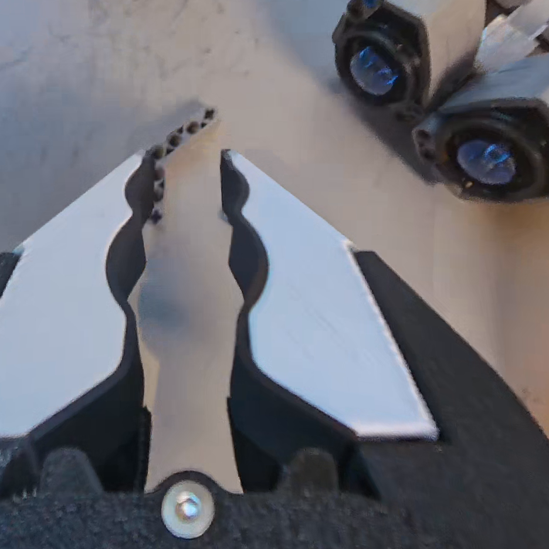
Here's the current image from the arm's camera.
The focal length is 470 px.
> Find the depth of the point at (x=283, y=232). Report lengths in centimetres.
10.2cm
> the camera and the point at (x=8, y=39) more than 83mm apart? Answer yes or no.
yes
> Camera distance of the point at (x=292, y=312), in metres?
0.085m
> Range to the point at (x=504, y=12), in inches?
6.5in
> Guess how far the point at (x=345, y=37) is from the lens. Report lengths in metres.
0.146m
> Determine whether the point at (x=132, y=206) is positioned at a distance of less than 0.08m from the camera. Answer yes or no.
no
